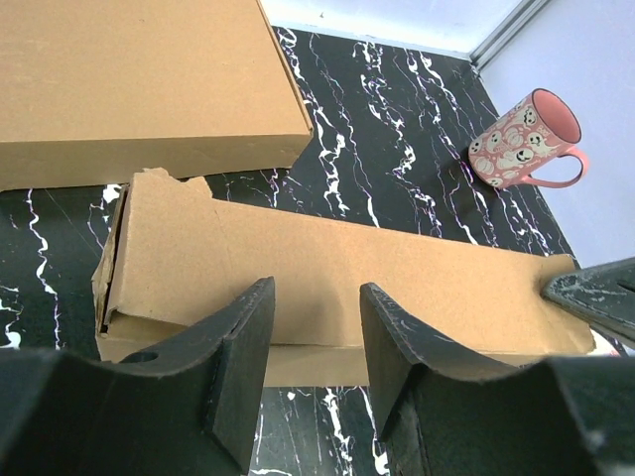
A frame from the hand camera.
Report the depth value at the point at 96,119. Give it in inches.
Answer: 11.2 in
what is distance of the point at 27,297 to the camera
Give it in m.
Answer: 0.273 m
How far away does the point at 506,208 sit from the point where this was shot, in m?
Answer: 0.563 m
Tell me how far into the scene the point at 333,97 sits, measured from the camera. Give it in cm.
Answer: 50.1 cm
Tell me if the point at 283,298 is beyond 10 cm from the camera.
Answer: Yes
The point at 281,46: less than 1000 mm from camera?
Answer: Yes
